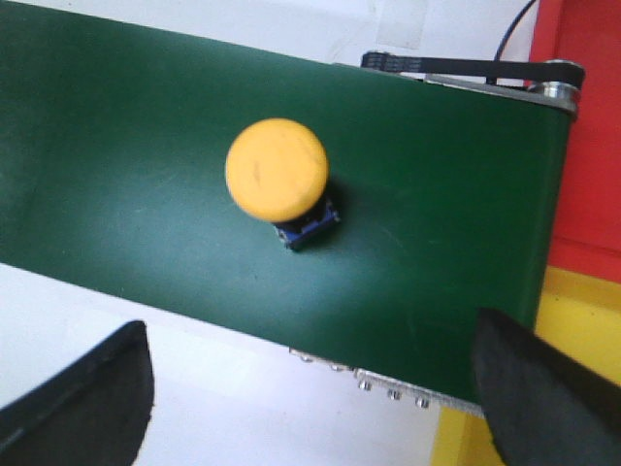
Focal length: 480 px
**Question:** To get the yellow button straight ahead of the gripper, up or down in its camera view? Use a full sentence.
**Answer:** To point right at the yellow button, the image-frame shift for the gripper is up.

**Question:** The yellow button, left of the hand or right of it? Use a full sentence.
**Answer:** To reach the yellow button, the hand has to go left.

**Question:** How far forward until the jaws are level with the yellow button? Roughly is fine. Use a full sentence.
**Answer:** The along-axis distance from the fingertips to the yellow button works out to 3 in.

